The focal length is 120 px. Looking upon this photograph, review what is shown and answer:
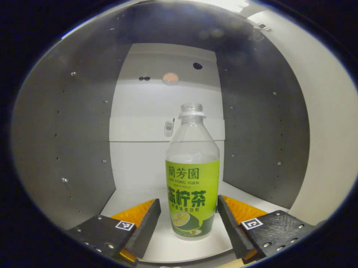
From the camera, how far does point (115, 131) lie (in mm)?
295

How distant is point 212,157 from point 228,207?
72 mm

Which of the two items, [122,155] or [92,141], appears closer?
[92,141]

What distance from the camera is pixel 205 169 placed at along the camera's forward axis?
0.11 metres

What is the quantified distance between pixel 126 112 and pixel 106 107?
62 millimetres

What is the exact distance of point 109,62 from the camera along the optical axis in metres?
0.21

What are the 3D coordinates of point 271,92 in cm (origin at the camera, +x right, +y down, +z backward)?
(19.7, -10.3, -18.6)

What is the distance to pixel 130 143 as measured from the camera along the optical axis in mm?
302

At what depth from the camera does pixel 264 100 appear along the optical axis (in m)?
0.21

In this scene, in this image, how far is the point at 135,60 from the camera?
1.060ft

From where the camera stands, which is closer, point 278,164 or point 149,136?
point 278,164

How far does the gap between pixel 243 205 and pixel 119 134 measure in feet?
1.05

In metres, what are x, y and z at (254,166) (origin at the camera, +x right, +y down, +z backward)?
(0.183, 0.090, -0.240)

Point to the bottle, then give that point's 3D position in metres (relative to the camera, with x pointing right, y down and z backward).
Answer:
[192, 175], at (0.013, 0.045, -0.107)

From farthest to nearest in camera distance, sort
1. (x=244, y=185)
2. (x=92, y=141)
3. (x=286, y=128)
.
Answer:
(x=244, y=185), (x=92, y=141), (x=286, y=128)

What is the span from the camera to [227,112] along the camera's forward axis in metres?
0.35

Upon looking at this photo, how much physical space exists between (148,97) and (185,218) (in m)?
0.33

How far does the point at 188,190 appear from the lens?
107 mm

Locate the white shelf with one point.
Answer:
(156, 249)

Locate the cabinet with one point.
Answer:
(70, 141)
